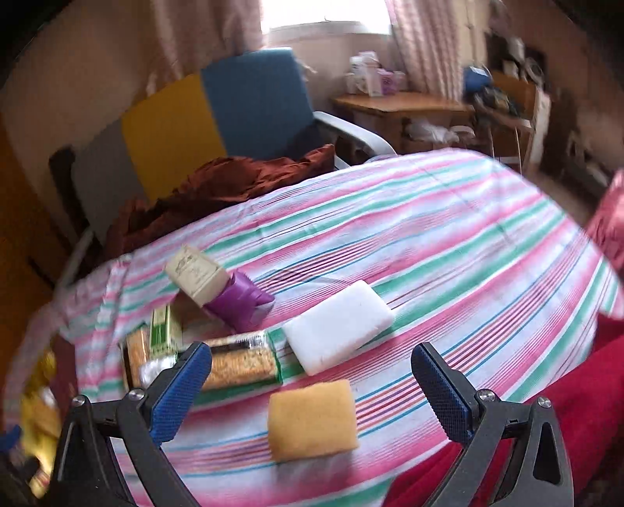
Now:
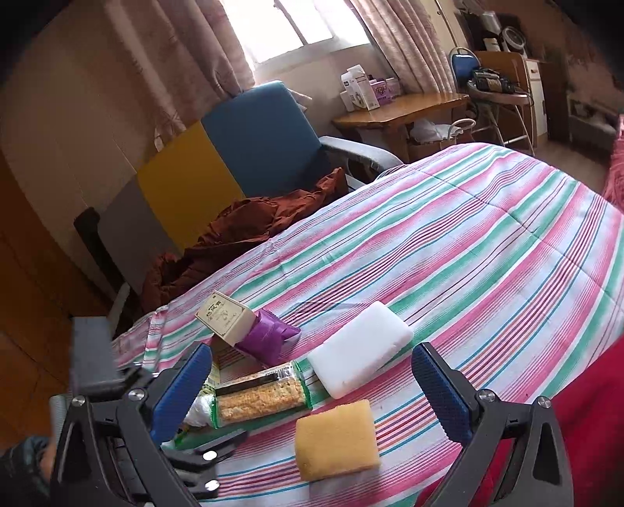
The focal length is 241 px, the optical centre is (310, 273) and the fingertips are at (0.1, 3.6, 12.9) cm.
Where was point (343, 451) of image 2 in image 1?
[320, 433]
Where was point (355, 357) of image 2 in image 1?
[335, 333]
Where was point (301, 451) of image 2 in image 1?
[275, 429]
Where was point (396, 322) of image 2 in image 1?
[380, 305]
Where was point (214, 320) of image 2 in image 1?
[183, 276]
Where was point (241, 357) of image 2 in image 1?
[208, 318]
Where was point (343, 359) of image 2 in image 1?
[321, 335]
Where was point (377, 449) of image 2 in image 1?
[355, 433]
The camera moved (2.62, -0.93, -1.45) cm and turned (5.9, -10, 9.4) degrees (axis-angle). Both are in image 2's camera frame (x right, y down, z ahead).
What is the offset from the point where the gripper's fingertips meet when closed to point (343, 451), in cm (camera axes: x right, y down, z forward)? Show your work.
Same point in image 1: (320, 433)
Lens distortion: large, but it has little effect on this depth
With the camera's turn undone = (320, 433) rotated by (-5.9, 10, -9.4) degrees = (397, 470)
Parallax in x = 397 - 343 = 54 px
Pixels from centre = 397 - 310 = 87 px
Depth = (focal length · move right - pixels from centre · move ahead) / parallax = (241 · 2.62 - 87 · (-1.45)) / 54 = (631.42 - (-126.15)) / 54 = 757.57 / 54 = 14.0 cm
Right of the camera ≈ 2.4 cm
Down from the camera ≈ 13.0 cm
From the fingertips = (right, down, depth) - fingertips = (2.4, 13.0, 14.0) - (0.1, 3.6, 12.9) = (2.3, 9.4, 1.1) cm
Would the fingertips close on that exact spot? no
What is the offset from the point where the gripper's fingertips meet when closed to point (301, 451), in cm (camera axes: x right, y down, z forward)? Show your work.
Same point in image 1: (275, 429)
Lens distortion: large, but it has little effect on this depth
With the camera's turn undone = (275, 429) rotated by (-5.9, 10, -9.4) degrees = (346, 467)
Parallax in x = 346 - 301 = 45 px
Pixels from centre = 346 - 310 = 36 px
Depth = (focal length · move right - pixels from centre · move ahead) / parallax = (241 · 2.62 - 36 · (-1.45)) / 45 = (631.42 - (-52.2)) / 45 = 683.62 / 45 = 15.2 cm
Right of the camera ≈ -0.8 cm
Down from the camera ≈ 14.0 cm
From the fingertips = (right, down, depth) - fingertips = (-0.8, 14.0, 15.2) - (0.1, 3.6, 12.9) = (-0.9, 10.4, 2.3) cm
Would the fingertips close on that exact spot? no
